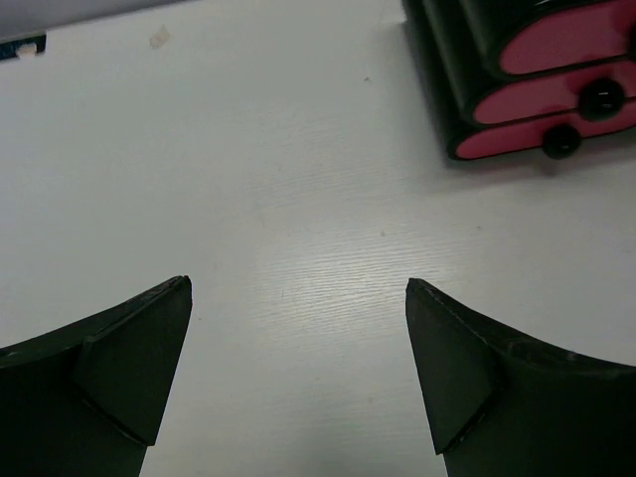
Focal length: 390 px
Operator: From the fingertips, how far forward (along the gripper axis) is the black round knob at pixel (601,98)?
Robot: ~18.0 centimetres
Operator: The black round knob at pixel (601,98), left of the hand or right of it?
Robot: Right
